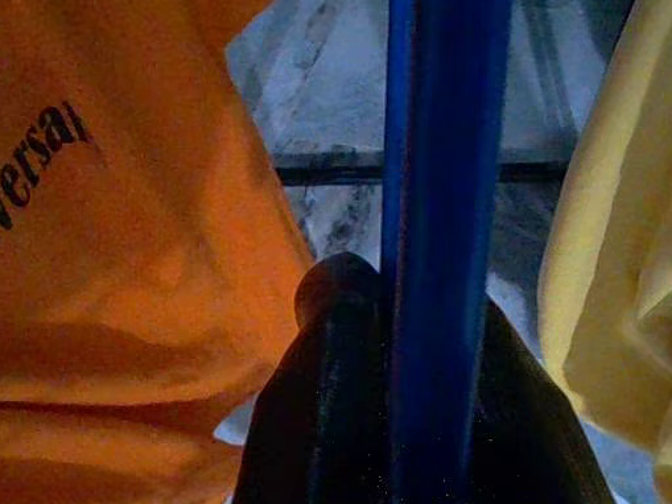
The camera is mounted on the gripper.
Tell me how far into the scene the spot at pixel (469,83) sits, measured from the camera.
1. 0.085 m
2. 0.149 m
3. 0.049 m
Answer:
3. 0.049 m
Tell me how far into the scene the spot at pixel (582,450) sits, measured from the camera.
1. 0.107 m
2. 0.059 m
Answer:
2. 0.059 m
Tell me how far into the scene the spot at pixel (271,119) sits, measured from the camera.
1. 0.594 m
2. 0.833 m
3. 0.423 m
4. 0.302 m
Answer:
2. 0.833 m
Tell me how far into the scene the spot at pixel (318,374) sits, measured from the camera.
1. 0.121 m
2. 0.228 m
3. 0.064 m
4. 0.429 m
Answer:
3. 0.064 m
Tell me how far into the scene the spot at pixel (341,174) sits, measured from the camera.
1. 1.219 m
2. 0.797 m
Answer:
2. 0.797 m
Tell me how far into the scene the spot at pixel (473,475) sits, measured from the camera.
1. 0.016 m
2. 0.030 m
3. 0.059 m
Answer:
3. 0.059 m
